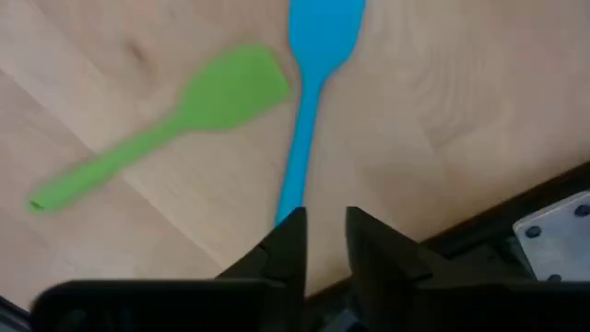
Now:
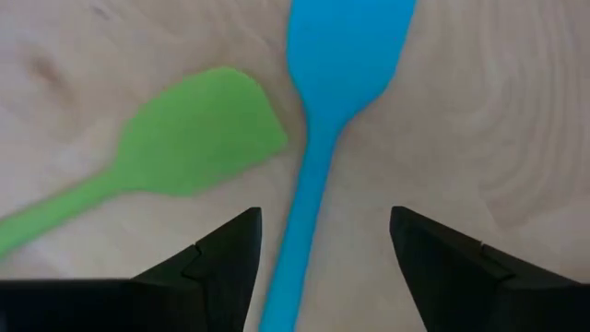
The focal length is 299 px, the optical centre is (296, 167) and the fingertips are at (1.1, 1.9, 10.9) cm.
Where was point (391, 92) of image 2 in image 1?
[355, 57]
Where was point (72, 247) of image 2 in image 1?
[148, 175]
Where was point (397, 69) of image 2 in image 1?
[357, 43]
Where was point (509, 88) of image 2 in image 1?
[430, 52]
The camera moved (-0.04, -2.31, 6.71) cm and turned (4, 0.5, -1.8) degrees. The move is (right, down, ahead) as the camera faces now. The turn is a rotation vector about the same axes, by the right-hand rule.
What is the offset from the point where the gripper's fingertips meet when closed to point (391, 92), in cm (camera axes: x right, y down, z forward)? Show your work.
Match in image 1: (355, 57)
Lens distortion: small
Without the rotation = (355, 57) rotated by (-4, -0.5, 1.8) degrees = (354, 82)
Disparity in x = 354 − 391 = -37 px
Pixels from centre = 354 − 296 = 58 px
Depth = (focal length × move right − pixels from centre × move ahead) / disparity = (299 × (-0.04) − 58 × 6.71) / (-37) = (-11.96 − 389.18) / (-37) = -401.14 / (-37) = 10.8 cm
Right of the camera = (x − centre x) × depth / focal length = (391 − 296) × 10.8 / 299 = 3.4 cm
Down from the camera = (y − centre y) × depth / focal length = (92 − 167) × 10.8 / 299 = -2.7 cm
From the fingertips = (right, down, depth) − fingertips = (3.4, -2.7, 10.8) − (1.1, 1.9, 10.9) = (2.3, -4.6, -0.1) cm
Between the fingers? no
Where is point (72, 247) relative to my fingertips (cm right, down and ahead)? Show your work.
Match in image 1: (148, 175)
Lens distortion: small
Without the rotation = (148, 175) rotated by (-4, -0.5, 1.8) degrees = (144, 191)
Disparity in x = 144 − 72 = 72 px
Pixels from centre = 144 − 296 = -152 px
Depth = (focal length × move right − pixels from centre × move ahead) / disparity = (299 × (-0.04) − (-152) × 6.71) / 72 = (-11.96 − (-1019.92)) / 72 = 1007.96 / 72 = 14.0 cm
Right of the camera = (x − centre x) × depth / focal length = (72 − 296) × 14.0 / 299 = -10.5 cm
Down from the camera = (y − centre y) × depth / focal length = (247 − 167) × 14.0 / 299 = 3.7 cm
From the fingertips = (right, down, depth) − fingertips = (-10.5, 3.7, 14.0) − (1.1, 1.9, 10.9) = (-11.6, 1.8, 3.1) cm
Between the fingers? no
